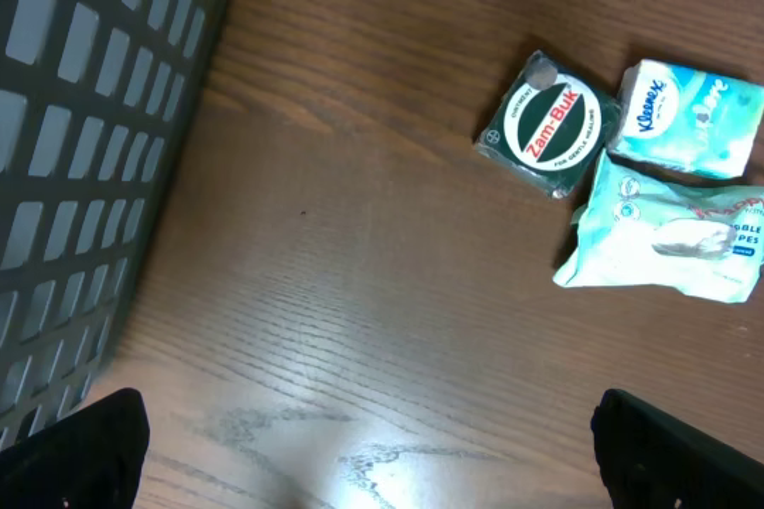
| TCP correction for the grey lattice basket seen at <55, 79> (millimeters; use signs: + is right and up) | (-104, 58) |
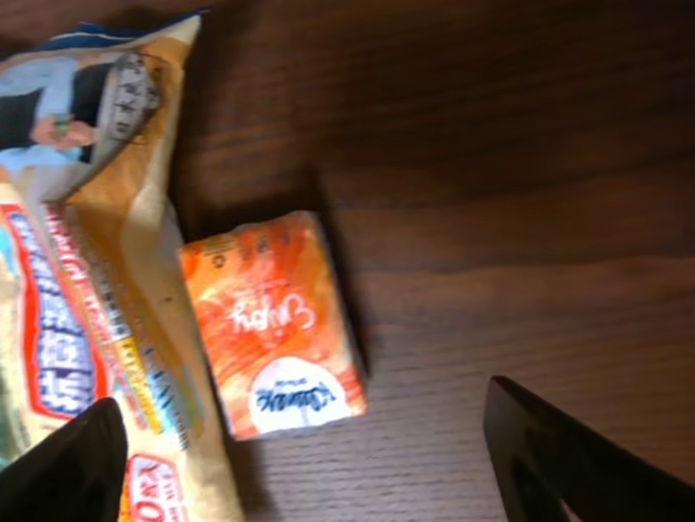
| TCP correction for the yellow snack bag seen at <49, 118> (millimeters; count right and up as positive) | (-72, 52) |
